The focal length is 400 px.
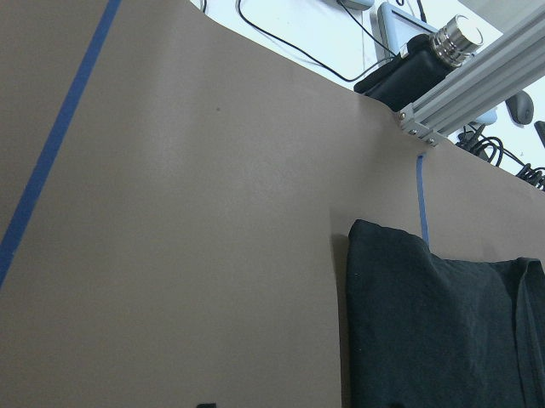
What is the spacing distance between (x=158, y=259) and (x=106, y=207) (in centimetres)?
5.7

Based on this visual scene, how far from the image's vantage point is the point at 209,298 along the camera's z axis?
31.7 centimetres

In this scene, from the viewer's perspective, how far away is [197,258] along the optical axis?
32.5cm

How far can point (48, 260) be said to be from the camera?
0.271m

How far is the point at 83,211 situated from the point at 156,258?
0.211 feet

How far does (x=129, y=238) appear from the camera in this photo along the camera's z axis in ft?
0.997

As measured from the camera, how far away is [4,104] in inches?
11.65

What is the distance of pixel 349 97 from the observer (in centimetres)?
50.9

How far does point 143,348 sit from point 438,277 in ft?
1.079

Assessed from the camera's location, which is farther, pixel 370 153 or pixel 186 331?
pixel 370 153

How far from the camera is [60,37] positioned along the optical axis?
34.0cm

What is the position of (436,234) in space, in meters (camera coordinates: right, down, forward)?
(0.203, 0.035, 0.491)

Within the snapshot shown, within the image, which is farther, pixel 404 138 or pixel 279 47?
pixel 279 47

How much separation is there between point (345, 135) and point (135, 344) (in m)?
0.327

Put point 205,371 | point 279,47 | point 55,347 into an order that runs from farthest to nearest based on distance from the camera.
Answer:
1. point 279,47
2. point 205,371
3. point 55,347

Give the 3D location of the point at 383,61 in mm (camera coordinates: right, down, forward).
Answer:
(219, -287, 783)

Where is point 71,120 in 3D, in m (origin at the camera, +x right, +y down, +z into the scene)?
(-0.161, -0.069, 0.317)

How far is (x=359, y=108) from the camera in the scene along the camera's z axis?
0.510 m

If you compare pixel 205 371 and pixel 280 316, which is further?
pixel 280 316

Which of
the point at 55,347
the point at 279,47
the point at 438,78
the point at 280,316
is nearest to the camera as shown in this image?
the point at 55,347

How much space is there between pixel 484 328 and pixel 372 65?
1.703 ft

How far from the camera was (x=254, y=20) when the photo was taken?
64.4 centimetres

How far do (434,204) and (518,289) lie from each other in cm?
16.3
